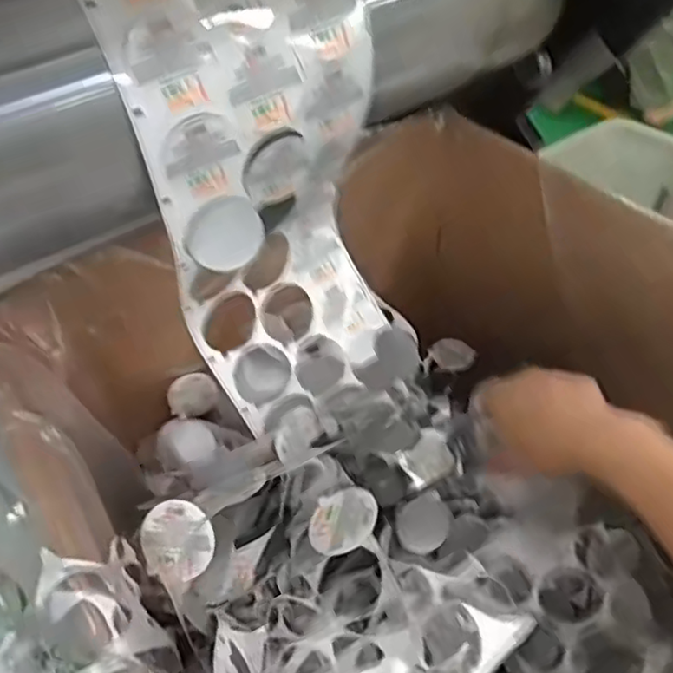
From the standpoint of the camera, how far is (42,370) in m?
0.534

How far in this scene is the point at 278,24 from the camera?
0.388 metres

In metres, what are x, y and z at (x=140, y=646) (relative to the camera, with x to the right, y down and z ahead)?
(-0.108, 0.171, 0.349)

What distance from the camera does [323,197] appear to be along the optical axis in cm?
54.1

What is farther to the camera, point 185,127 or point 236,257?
point 236,257

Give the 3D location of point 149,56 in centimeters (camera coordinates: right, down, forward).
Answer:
(-10.4, -15.5, 35.3)

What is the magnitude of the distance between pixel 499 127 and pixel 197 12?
0.394 metres

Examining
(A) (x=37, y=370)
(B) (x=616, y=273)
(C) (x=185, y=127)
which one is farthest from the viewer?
(B) (x=616, y=273)

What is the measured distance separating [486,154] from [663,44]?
1.665m

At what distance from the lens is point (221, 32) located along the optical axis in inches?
14.54

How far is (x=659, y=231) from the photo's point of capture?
560 mm

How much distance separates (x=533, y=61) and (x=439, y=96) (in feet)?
0.435

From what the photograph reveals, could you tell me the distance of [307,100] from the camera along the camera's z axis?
1.376 ft

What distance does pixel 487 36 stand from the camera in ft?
2.010

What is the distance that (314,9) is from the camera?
396 mm

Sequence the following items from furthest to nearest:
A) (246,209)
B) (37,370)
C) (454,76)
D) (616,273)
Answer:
(454,76)
(616,273)
(37,370)
(246,209)

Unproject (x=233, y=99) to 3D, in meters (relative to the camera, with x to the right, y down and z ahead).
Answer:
(-0.063, -0.145, 0.389)

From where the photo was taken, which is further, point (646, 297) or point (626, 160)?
point (626, 160)

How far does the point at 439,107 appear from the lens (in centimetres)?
70.1

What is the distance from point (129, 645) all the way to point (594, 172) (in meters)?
1.369

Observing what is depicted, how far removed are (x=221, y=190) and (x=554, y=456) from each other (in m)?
0.281

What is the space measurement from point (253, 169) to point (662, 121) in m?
2.137

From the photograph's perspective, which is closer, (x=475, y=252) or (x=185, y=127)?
(x=185, y=127)
